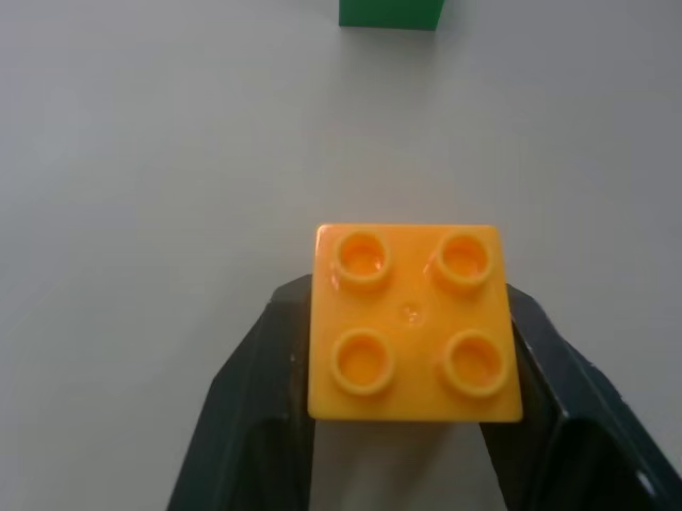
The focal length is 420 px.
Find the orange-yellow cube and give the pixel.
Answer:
[410,319]

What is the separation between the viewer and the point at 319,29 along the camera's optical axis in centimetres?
13.5

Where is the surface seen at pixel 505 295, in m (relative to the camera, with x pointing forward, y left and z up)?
(0.073, -0.028, -0.007)

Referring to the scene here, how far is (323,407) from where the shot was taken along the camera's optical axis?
6.6 cm

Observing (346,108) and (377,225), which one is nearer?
(377,225)

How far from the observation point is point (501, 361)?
67mm

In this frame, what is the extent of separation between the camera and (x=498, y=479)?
7.7 cm

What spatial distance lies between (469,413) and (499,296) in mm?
20

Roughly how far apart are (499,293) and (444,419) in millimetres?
23

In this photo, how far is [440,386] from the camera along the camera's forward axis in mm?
67

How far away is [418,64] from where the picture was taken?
130 mm

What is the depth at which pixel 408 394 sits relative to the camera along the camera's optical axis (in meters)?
0.066

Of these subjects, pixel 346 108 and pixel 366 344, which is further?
pixel 346 108

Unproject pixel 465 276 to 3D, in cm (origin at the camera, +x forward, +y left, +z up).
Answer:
(7.4, -2.2, -0.3)

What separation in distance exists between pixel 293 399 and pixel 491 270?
0.039m

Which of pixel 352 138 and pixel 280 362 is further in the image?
pixel 352 138

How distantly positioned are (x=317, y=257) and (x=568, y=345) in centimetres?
4.5

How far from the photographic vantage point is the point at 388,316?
7.1 centimetres
